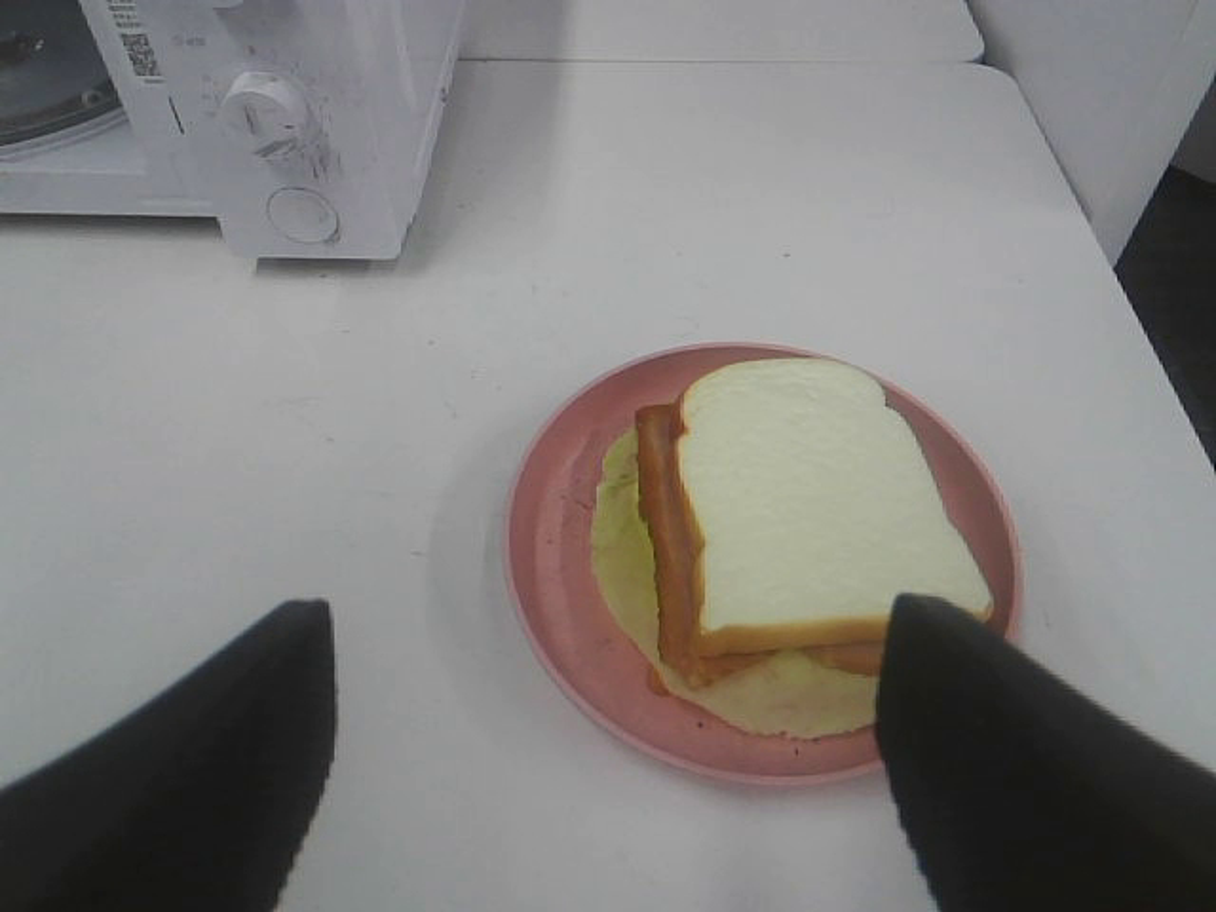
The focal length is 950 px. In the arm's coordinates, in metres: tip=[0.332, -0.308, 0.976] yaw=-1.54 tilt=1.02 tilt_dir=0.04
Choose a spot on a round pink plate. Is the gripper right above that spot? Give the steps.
Round pink plate: at (553, 572)
Where the gripper would land: below the picture
Offset right in the picture ~ -0.017 m
Offset up in the picture ~ 0.141 m
Picture right, in the arm's axes = (cos(yaw), sin(yaw)) = (cos(-1.54), sin(-1.54)) = (0.031, -1.000)
Picture up, in the arm's axes = (-sin(yaw), cos(yaw)) = (1.000, 0.031)
Move = offset right * picture right + offset up * picture up = -0.017 * (0.031, -1.000) + 0.141 * (1.000, 0.031) = (0.140, 0.021) m
Goal = tip + move = (0.332, -0.308) + (0.140, 0.021) = (0.472, -0.287) m
Length of the move = sqrt(0.140**2 + 0.021**2) = 0.142 m
Lined up (within 0.02 m)? 0.142 >= 0.02, so no
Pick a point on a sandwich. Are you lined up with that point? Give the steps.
Sandwich: at (808, 515)
Where the gripper would land: below the picture
Offset right in the picture ~ 0.082 m
Offset up in the picture ~ 0.145 m
Picture right, in the arm's axes = (cos(yaw), sin(yaw)) = (cos(-1.54), sin(-1.54)) = (0.031, -1.000)
Picture up, in the arm's axes = (-sin(yaw), cos(yaw)) = (1.000, 0.031)
Move = offset right * picture right + offset up * picture up = 0.082 * (0.031, -1.000) + 0.145 * (1.000, 0.031) = (0.148, -0.078) m
Goal = tip + move = (0.332, -0.308) + (0.148, -0.078) = (0.480, -0.386) m
Length of the move = sqrt(0.148**2 + (-0.078)**2) = 0.167 m
Lined up (within 0.02 m)? 0.167 >= 0.02, so no
